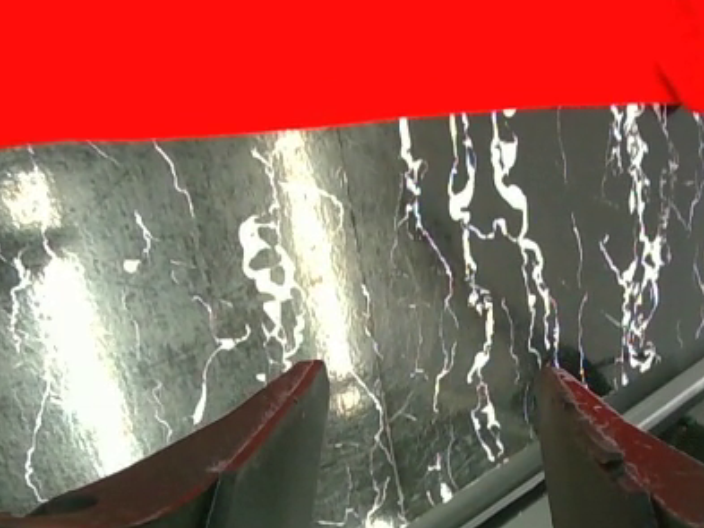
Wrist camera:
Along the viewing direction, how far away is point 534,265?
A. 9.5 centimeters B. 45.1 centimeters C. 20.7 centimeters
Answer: B. 45.1 centimeters
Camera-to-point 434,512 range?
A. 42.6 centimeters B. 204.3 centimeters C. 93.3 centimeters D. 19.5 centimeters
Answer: A. 42.6 centimeters
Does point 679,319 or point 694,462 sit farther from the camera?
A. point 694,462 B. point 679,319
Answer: B. point 679,319
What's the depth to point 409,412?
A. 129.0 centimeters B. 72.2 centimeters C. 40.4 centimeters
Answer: C. 40.4 centimeters
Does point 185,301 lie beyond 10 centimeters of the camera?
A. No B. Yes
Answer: B. Yes
